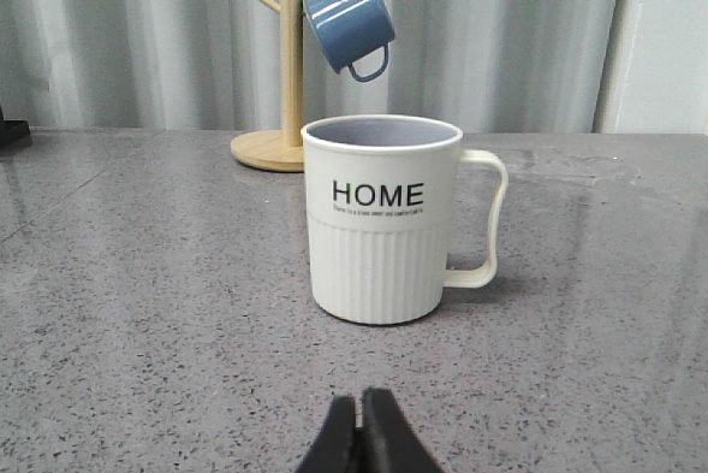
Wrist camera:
How far forward until the jaws are level with the cup?
0.183 m.
What's the sideways correction so the jaws line up with the cup?
0.011 m to the right.
